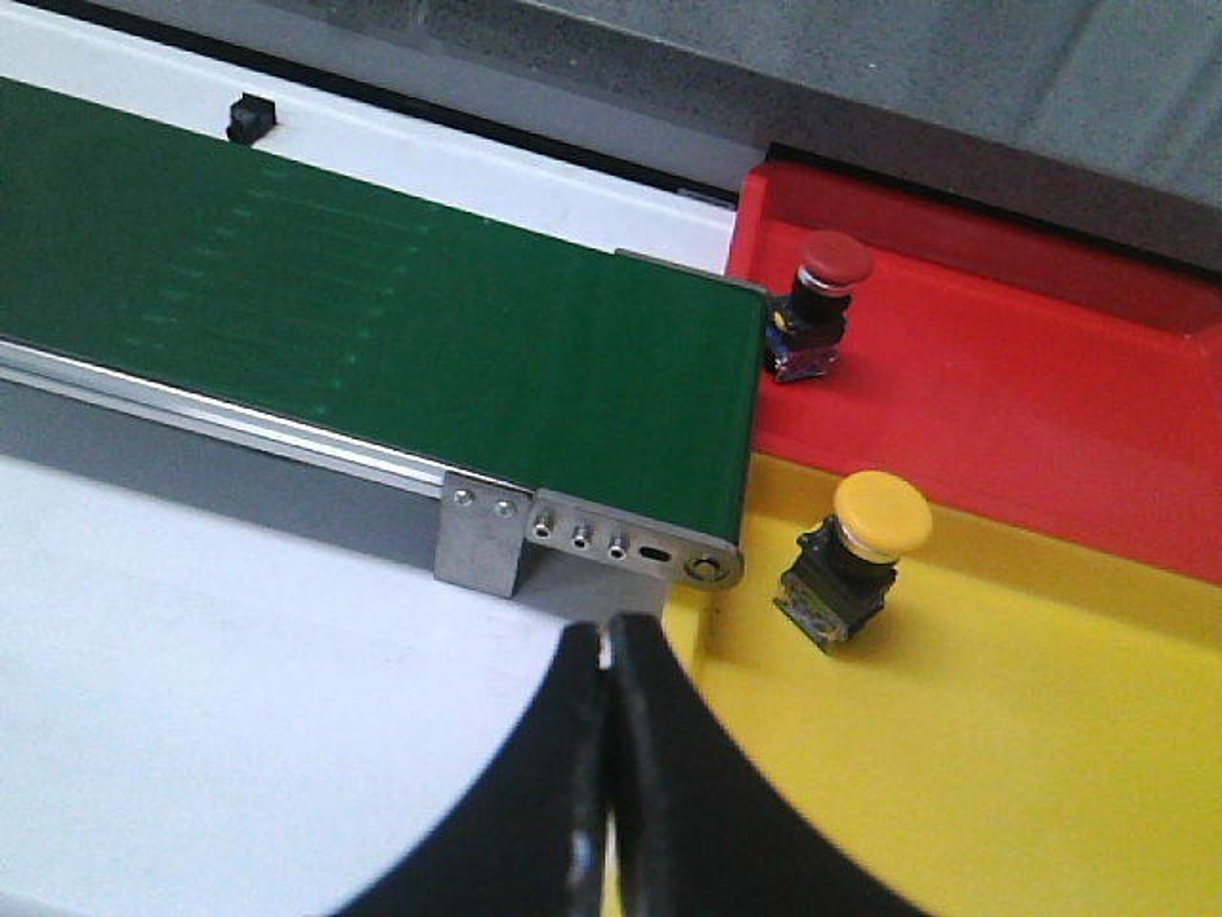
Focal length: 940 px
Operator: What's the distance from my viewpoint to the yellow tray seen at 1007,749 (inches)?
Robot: Somewhere near 15.1 inches.
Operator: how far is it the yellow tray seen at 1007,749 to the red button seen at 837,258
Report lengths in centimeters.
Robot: Just about 23.2 centimeters.
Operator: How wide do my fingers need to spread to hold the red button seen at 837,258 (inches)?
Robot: My estimate is 1.4 inches.
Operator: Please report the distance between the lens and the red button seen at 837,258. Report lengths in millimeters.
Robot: The camera is 461 millimeters from the red button seen at 837,258.
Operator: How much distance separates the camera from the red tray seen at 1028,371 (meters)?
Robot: Somewhere near 0.550 meters.
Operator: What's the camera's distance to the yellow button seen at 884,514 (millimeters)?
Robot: Estimated at 353 millimeters.
